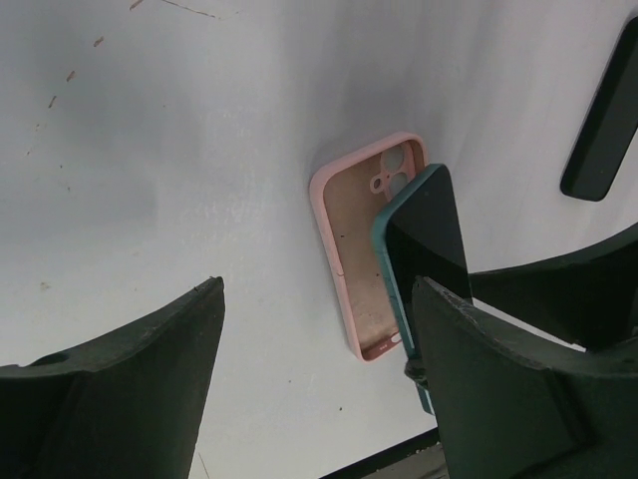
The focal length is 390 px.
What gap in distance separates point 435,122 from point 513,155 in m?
0.10

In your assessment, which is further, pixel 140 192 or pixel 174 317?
pixel 140 192

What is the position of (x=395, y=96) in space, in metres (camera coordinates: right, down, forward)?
(0.041, -0.076, 0.214)

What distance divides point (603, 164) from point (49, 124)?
0.41 metres

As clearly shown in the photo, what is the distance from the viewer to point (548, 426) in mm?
62

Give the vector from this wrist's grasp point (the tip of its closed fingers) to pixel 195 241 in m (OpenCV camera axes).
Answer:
(-0.057, -0.014, 0.033)

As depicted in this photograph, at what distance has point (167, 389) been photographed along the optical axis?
95 mm

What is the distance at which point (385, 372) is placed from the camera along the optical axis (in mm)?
306

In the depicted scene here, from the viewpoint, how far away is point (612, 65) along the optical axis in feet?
1.04

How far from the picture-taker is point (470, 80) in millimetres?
240

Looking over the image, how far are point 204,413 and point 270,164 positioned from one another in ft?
0.48

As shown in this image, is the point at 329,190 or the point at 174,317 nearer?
the point at 174,317

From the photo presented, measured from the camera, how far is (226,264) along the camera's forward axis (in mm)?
195

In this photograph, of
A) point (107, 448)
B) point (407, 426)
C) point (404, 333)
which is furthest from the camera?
point (407, 426)

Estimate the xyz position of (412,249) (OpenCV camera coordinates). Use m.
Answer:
(0.044, 0.007, 0.188)

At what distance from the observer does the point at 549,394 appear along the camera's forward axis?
2.39 inches

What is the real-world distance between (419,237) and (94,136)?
146 millimetres

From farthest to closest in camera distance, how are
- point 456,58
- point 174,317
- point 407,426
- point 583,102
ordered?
1. point 407,426
2. point 583,102
3. point 456,58
4. point 174,317

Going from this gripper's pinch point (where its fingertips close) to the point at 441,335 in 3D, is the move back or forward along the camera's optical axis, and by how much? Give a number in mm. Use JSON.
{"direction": "back", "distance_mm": 34}

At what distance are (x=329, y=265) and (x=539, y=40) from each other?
209 mm

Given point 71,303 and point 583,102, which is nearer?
point 71,303

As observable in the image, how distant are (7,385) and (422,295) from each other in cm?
11.8

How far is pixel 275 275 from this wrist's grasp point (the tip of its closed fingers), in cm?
6.9

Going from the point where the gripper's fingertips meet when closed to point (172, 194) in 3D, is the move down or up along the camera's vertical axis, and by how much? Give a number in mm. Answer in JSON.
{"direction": "up", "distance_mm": 35}

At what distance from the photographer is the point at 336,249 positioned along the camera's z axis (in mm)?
220

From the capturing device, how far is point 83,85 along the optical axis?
0.14 metres

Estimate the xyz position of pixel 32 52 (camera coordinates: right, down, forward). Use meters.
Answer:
(-0.095, -0.060, 0.128)
